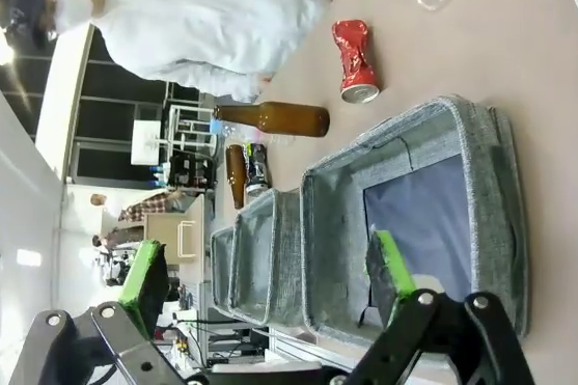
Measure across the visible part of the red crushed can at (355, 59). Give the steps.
Real size ≈ 12.2 cm
Edge pixels: (350, 19), (361, 102)
Size in pixels = √((361 - 350)² + (102 - 19)²) = 84 px
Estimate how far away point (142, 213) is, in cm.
456.1
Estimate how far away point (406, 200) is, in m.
0.414
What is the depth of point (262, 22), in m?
1.013
